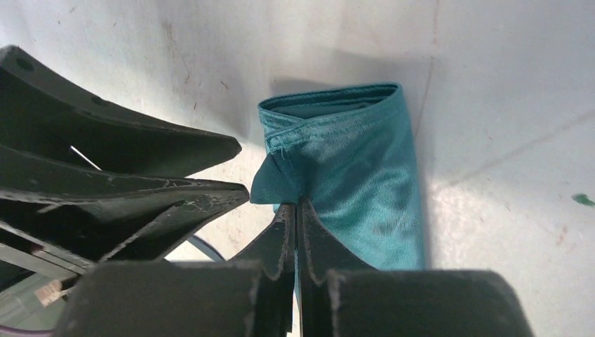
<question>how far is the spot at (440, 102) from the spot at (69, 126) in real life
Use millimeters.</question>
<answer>179 millimeters</answer>
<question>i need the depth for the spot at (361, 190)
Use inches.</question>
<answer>5.7 inches</answer>
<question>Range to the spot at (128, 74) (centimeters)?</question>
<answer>24.5 centimeters</answer>
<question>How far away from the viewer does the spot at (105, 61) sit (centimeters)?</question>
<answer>25.6 centimeters</answer>
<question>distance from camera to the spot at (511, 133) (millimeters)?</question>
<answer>118 millimeters</answer>
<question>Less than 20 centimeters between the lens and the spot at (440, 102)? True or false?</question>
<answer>true</answer>
